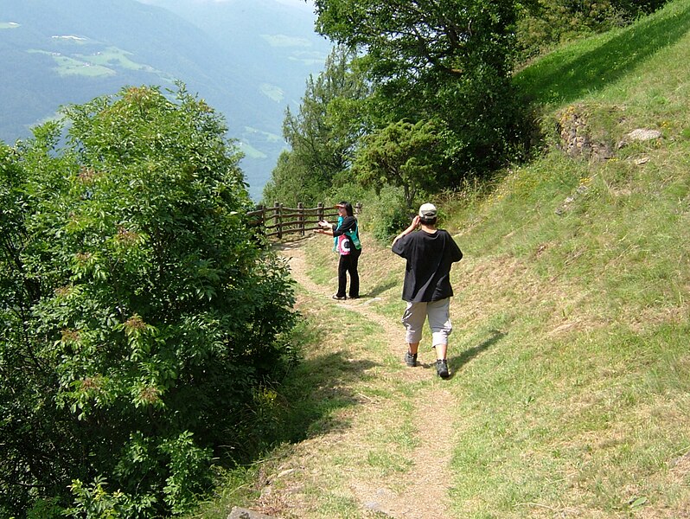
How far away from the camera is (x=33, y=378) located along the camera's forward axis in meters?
7.34

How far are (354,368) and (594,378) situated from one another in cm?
325

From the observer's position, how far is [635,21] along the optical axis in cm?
1908

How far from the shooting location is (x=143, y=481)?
20.9 ft

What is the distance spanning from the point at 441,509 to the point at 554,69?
1483cm

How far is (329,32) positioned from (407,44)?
77.2 inches

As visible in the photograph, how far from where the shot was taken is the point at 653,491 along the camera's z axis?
12.2ft

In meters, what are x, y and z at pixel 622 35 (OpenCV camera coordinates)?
(7.91, -6.36, 16.94)

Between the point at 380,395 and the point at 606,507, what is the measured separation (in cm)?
325

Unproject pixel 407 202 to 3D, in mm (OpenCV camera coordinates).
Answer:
(1522, -1375, 14453)

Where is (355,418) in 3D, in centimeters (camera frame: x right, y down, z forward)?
(12, 169, 634)

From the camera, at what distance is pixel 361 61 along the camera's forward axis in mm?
14969

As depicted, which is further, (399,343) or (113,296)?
(399,343)

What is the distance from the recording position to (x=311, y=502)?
483 centimetres

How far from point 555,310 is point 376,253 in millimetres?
7490

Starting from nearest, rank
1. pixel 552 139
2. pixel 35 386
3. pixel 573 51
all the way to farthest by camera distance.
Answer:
pixel 35 386 → pixel 552 139 → pixel 573 51

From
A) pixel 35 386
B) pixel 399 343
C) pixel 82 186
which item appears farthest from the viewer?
pixel 399 343

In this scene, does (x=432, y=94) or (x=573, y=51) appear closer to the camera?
(x=432, y=94)

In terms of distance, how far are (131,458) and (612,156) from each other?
327 inches

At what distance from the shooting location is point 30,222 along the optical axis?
656 cm

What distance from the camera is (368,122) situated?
15.6 metres

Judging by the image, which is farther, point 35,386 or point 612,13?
point 612,13

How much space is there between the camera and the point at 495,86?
43.9 ft
